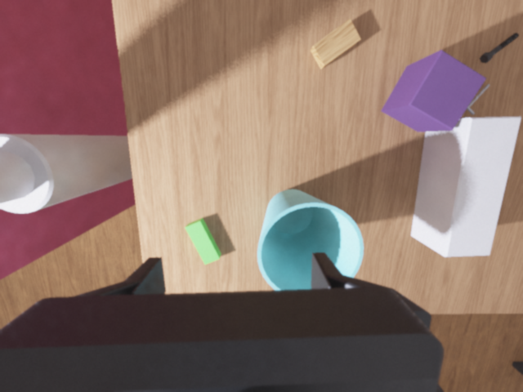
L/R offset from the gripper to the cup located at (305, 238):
right by 69 mm
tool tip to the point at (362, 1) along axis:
180 mm
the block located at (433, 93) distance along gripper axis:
127 mm
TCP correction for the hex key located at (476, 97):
right by 266 mm and up by 112 mm
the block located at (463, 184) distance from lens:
238 mm
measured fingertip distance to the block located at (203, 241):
187 mm
